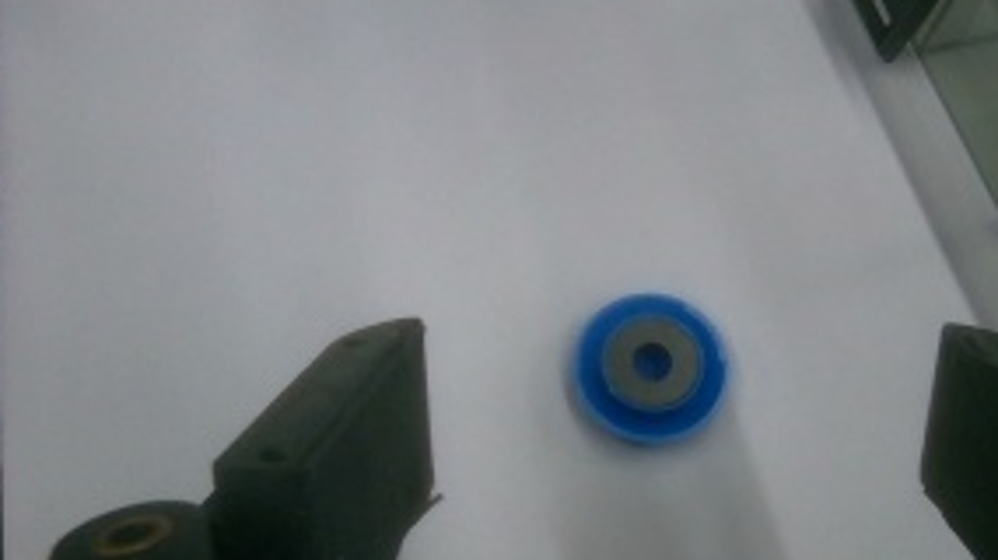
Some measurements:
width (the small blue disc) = 28 millimetres.
